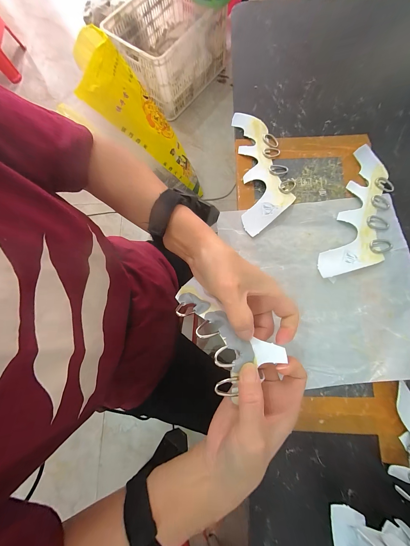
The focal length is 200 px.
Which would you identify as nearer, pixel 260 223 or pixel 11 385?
pixel 11 385

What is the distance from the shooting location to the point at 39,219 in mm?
172

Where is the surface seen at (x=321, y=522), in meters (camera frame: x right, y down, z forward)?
(0.135, 0.289, 0.236)

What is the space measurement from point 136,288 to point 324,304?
0.29 m

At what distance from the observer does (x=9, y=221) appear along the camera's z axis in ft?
0.51

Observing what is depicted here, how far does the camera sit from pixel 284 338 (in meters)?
0.20

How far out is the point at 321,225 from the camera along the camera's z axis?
1.021ft

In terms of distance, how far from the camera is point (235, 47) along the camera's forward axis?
1.322ft

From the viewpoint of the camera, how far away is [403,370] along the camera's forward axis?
255 mm

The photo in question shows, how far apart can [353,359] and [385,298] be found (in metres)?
0.10

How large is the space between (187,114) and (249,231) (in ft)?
4.48

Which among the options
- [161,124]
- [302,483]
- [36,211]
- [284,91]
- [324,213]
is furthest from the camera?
[161,124]

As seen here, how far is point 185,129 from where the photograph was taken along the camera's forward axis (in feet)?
4.08

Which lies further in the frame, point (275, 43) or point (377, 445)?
point (275, 43)

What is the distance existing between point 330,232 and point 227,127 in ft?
3.88

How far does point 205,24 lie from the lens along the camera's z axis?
111.9 centimetres

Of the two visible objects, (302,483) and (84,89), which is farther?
(84,89)

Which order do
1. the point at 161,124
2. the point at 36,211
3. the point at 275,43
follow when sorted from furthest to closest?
the point at 161,124, the point at 275,43, the point at 36,211

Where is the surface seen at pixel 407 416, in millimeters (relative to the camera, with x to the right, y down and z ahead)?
(247, 175, 249)

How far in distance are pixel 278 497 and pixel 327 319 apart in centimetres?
22.2

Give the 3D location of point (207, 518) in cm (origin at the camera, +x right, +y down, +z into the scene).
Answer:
(0.2, 21.1, 17.5)

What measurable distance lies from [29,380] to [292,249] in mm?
324

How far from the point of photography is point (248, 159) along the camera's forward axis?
34.1 centimetres
